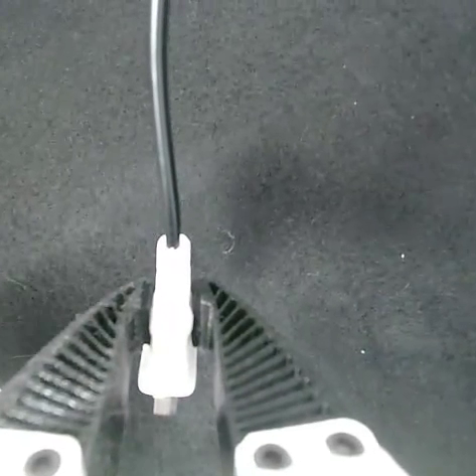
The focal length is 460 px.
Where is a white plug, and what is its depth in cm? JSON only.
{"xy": [168, 359], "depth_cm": 12.0}
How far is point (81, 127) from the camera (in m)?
0.183
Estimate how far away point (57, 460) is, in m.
0.074
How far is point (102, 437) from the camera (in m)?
0.084
